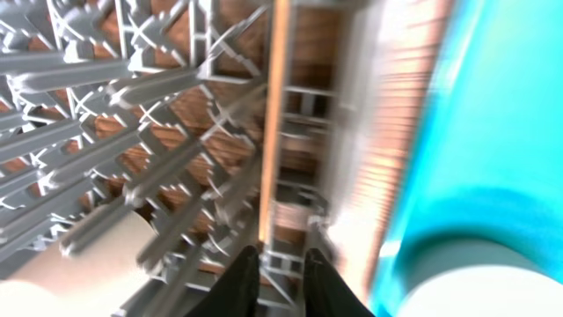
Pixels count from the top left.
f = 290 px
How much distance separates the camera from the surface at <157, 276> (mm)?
285
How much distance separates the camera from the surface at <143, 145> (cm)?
22.8
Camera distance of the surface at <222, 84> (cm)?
20.0
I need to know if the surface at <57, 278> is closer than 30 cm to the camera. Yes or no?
Yes.
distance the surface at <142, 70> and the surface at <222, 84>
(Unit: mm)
59
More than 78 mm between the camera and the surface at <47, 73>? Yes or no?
Yes.
